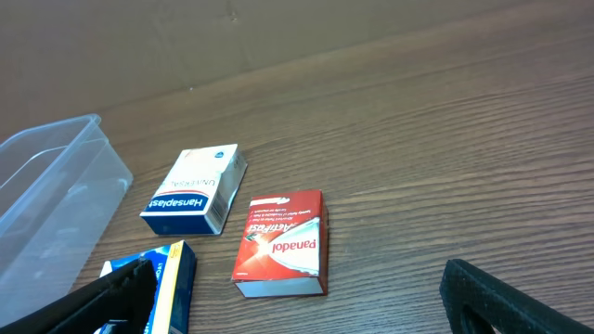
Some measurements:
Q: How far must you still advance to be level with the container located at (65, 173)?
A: Looks like 0.206 metres.
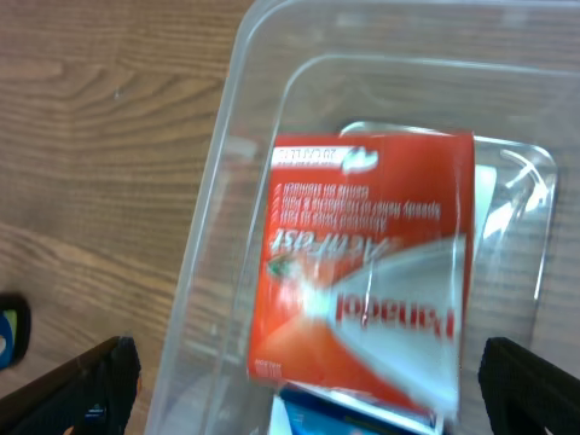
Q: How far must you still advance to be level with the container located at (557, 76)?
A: Looks like 0.128 metres.
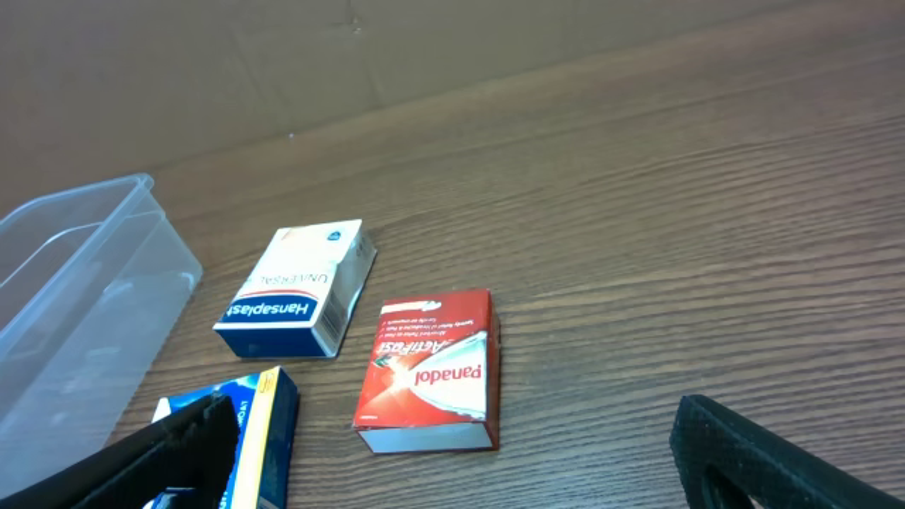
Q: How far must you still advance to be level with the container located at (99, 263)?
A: Looks like 0.206 metres.
